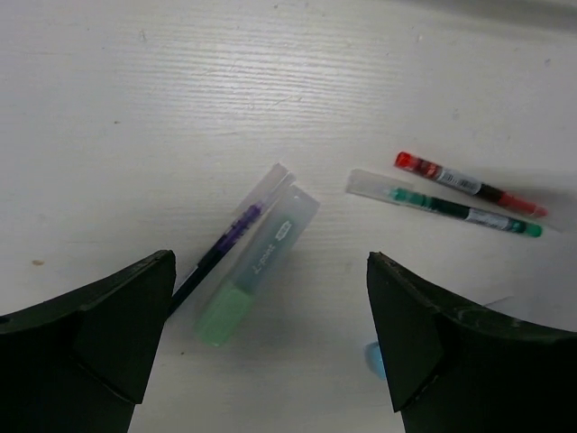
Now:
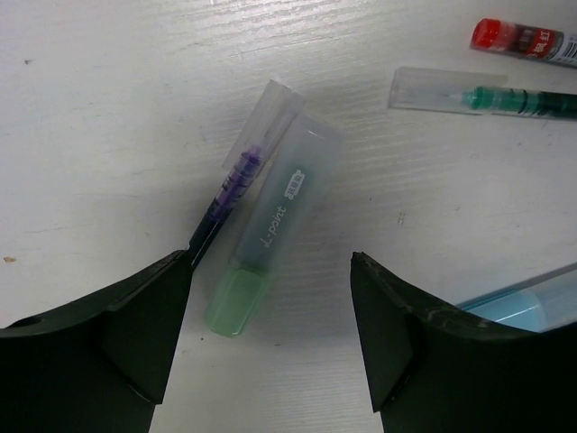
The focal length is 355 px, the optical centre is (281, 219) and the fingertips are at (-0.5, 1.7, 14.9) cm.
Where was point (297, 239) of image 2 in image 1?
[277, 272]
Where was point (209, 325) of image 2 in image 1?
[197, 335]
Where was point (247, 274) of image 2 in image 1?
[238, 293]
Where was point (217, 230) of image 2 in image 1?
[218, 260]
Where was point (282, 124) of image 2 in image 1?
[281, 190]
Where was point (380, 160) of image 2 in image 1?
[337, 224]
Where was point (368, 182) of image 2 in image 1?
[327, 239]
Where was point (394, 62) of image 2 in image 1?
[351, 166]
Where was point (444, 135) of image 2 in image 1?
[378, 214]
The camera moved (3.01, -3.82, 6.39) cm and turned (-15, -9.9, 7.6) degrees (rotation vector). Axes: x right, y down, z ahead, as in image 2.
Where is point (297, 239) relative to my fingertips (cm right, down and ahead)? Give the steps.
Same point in image 1: (277, 272)
Lens distortion: small
Corrected for the turn = (277, 272) rotated by (15, 9.9, -7.6) degrees = (340, 175)
Disparity in y = 175 - 239 = -64 px
Pixels from centre = 175 - 219 = -44 px
Depth = (focal length · move down - pixels from centre · move ahead) / disparity = (355 · (-3.82) - (-44) · 6.39) / (-64) = (-1356.1 - (-281.16)) / (-64) = -1074.94 / (-64) = 16.8 cm
Right of the camera = (x - centre x) · depth / focal length = (297 - 281) · 16.8 / 355 = 0.8 cm
Down from the camera = (y - centre y) · depth / focal length = (239 - 219) · 16.8 / 355 = 0.9 cm
From the fingertips = (right, down, depth) - fingertips = (0.8, 0.9, 16.8) - (-0.5, 1.7, 14.9) = (1.3, -0.8, 1.9) cm
Is that point where the fingertips would close? no
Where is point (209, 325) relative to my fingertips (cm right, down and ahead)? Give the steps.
Same point in image 1: (197, 335)
Lens distortion: small
Corrected for the turn = (197, 335) rotated by (15, 9.9, -7.6) degrees = (271, 242)
Disparity in y = 242 - 325 = -83 px
Pixels from centre = 242 - 219 = 23 px
Depth = (focal length · move down - pixels from centre · move ahead) / disparity = (355 · (-3.82) - 23 · 6.39) / (-83) = (-1356.1 - 146.97) / (-83) = -1503.07 / (-83) = 18.1 cm
Right of the camera = (x - centre x) · depth / focal length = (209 - 281) · 18.1 / 355 = -3.7 cm
Down from the camera = (y - centre y) · depth / focal length = (325 - 219) · 18.1 / 355 = 5.4 cm
From the fingertips = (right, down, depth) - fingertips = (-3.7, 5.4, 18.1) - (-0.5, 1.7, 14.9) = (-3.2, 3.7, 3.2) cm
Is that point where the fingertips would close? no
